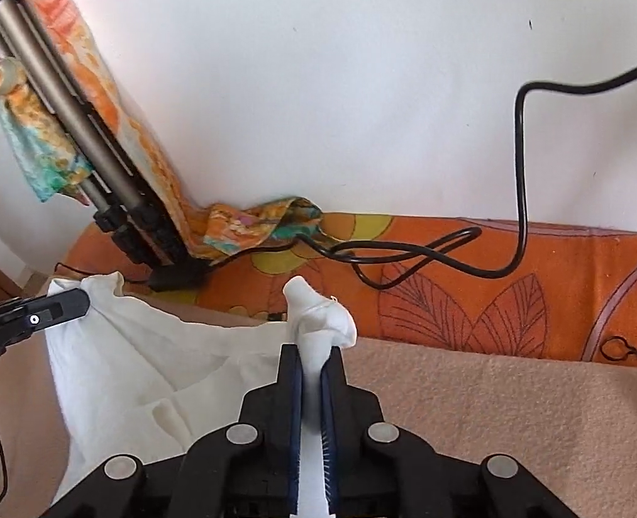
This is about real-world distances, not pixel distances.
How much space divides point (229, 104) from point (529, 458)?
10.06 inches

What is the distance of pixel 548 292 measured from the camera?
0.182m

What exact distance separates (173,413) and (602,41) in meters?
0.269

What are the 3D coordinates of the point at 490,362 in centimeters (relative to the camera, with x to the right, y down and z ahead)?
(8.4, 5.0, 17.1)

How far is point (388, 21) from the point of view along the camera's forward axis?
0.496 feet

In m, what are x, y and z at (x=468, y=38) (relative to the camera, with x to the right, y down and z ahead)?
(0.067, -0.097, 0.143)

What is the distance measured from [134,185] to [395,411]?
0.231 meters

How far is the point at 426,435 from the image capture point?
161 millimetres

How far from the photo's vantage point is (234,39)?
0.612 ft

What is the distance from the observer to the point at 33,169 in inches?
9.19

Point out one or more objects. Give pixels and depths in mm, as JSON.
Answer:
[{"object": "beige padded bench", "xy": [520, 415], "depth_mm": 149}]

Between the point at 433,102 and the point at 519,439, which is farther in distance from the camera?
the point at 433,102

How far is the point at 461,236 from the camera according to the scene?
228 mm

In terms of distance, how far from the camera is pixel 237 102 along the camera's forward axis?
0.743 feet

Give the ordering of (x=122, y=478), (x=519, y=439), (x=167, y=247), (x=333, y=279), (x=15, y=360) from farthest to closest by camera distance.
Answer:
(x=15, y=360) > (x=167, y=247) > (x=333, y=279) > (x=519, y=439) > (x=122, y=478)

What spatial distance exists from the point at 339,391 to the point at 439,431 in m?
0.093

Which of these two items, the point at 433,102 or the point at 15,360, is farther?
the point at 15,360

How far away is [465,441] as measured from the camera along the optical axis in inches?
5.97
